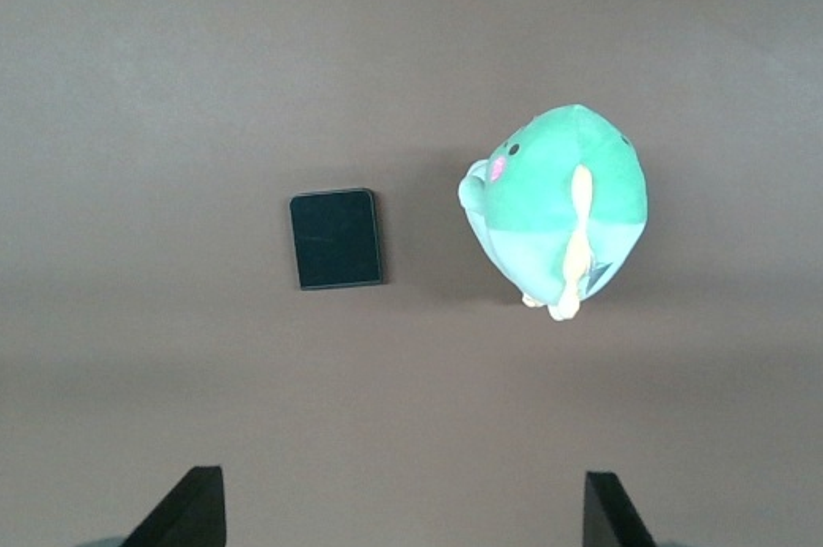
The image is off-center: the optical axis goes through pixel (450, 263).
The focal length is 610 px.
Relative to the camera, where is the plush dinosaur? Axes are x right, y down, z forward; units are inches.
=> (2.6, -1.3, 14.0)
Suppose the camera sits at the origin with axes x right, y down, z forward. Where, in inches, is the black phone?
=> (-4.0, -0.9, 21.1)
